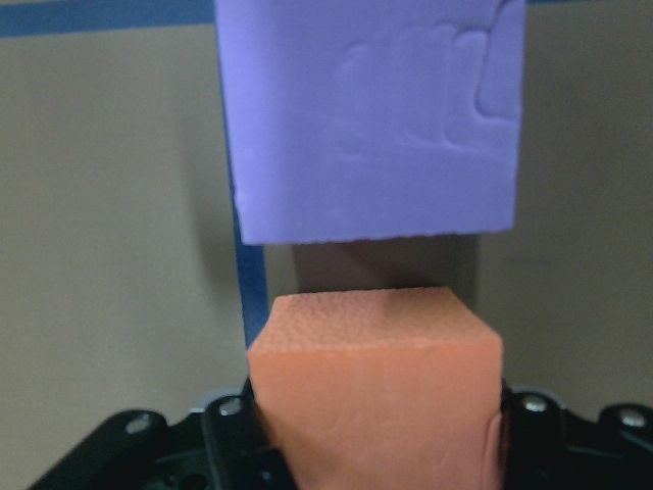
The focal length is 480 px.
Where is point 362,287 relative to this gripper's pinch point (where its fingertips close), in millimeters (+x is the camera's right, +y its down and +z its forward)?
(-2, -24, 3)

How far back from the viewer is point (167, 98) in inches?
5.88

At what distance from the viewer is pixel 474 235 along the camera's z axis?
0.156m

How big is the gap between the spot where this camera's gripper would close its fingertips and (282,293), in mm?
37

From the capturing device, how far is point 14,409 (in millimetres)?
181

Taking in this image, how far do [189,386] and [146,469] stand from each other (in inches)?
3.46

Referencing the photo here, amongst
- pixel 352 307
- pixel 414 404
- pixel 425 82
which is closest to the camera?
pixel 425 82

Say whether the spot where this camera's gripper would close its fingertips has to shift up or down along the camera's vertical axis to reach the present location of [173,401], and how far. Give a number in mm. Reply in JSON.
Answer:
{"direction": "down", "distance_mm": 20}

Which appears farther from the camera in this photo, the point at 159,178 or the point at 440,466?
the point at 159,178

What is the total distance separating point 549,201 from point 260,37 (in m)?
0.107

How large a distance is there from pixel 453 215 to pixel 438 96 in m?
0.023

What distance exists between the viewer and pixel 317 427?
11.5cm

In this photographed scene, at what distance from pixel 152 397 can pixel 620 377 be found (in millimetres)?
168

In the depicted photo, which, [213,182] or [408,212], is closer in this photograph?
[408,212]

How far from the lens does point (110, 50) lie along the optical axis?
0.147 m

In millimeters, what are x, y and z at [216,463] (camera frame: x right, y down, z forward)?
(-23, 44, 95)

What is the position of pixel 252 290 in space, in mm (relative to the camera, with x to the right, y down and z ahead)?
(-28, 16, 164)

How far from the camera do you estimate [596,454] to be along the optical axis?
0.092 metres

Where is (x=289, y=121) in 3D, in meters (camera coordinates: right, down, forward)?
(-0.009, -0.023, 0.091)

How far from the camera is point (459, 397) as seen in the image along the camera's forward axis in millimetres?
110

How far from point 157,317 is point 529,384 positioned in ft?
0.436

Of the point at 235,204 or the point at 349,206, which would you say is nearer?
the point at 349,206

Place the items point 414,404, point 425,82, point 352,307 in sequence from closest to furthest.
point 425,82
point 414,404
point 352,307

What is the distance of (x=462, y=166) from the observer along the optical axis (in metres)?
0.092

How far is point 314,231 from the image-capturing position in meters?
0.097

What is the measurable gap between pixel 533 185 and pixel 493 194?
0.066 metres

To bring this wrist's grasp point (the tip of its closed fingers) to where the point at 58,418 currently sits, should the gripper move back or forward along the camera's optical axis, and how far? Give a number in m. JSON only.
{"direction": "forward", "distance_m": 0.021}
